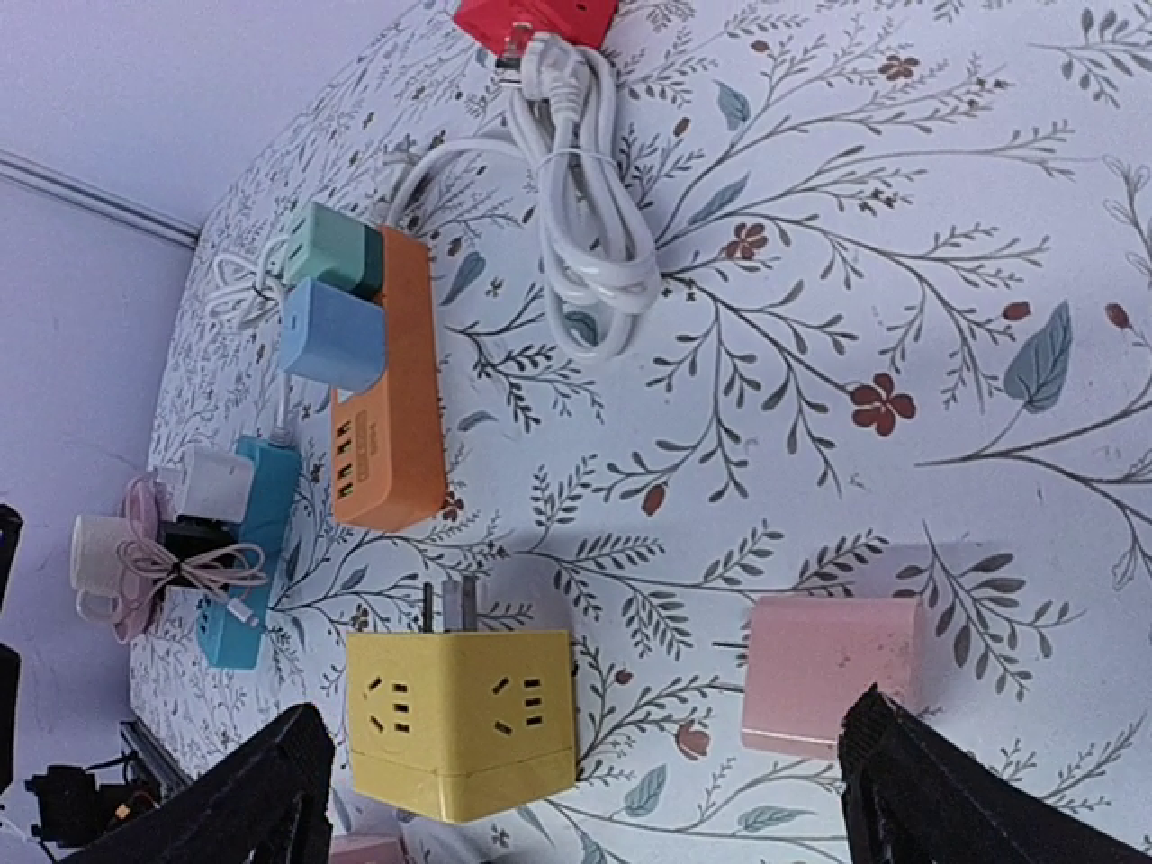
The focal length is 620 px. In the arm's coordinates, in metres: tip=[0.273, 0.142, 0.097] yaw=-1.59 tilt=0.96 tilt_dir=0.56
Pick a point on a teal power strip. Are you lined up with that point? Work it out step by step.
Teal power strip: at (229, 643)
Going straight down, the gripper lands at: (741, 695)
Gap right in the image: about -0.347 m
Gap up in the image: about -0.002 m
Image right, in the arm's axes = (cos(yaw), sin(yaw)) = (cos(-1.59), sin(-1.59)) = (-0.019, -1.000)
Image up, in the arm's axes = (-sin(yaw), cos(yaw)) = (1.000, -0.019)
Move = gap right * image right + gap up * image up = -0.347 * (-0.019, -1.000) + (-0.002) * (1.000, -0.019) = (0.005, 0.347) m
Goal = tip + move = (0.273, 0.142) + (0.005, 0.347) = (0.278, 0.489) m
Distance to move = sqrt(0.005^2 + 0.347^2) = 0.347 m
Lined up (within 0.02 m)? 0.347 >= 0.02, so no
